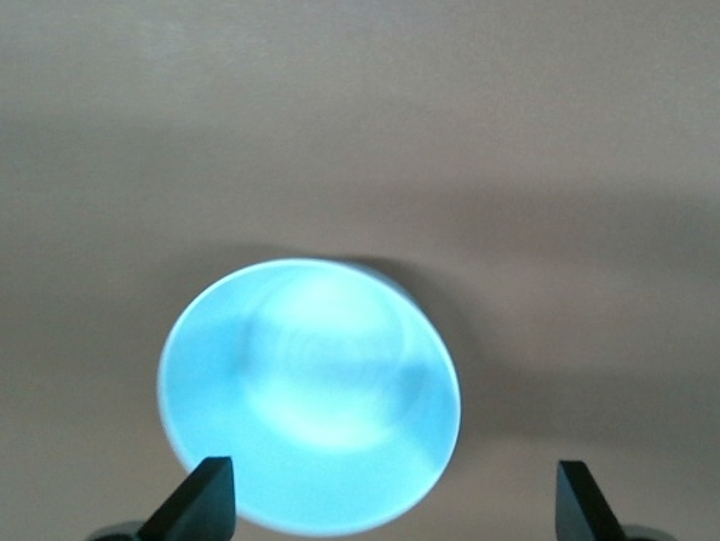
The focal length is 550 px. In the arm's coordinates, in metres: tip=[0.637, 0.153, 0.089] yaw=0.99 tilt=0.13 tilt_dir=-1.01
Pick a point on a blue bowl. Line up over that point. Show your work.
Blue bowl: at (305, 370)
Where the gripper would land: (421, 360)
Gap right in the image ≈ -0.055 m
Gap up in the image ≈ -0.007 m
Image right, in the arm's axes = (cos(yaw), sin(yaw)) = (cos(0.99), sin(0.99)) = (0.549, 0.836)
Image up, in the arm's axes = (-sin(yaw), cos(yaw)) = (-0.836, 0.549)
Move = gap right · image right + gap up · image up = -0.055 · (0.549, 0.836) + (-0.007) · (-0.836, 0.549) = (-0.024, -0.050) m
New position = tip + move = (0.637, 0.153) + (-0.024, -0.050) = (0.613, 0.103) m
Distance to move = √((-0.024)² + (-0.050)²) = 0.055 m
Lined up already (within 0.02 m)? 0.055 ≥ 0.02, so no
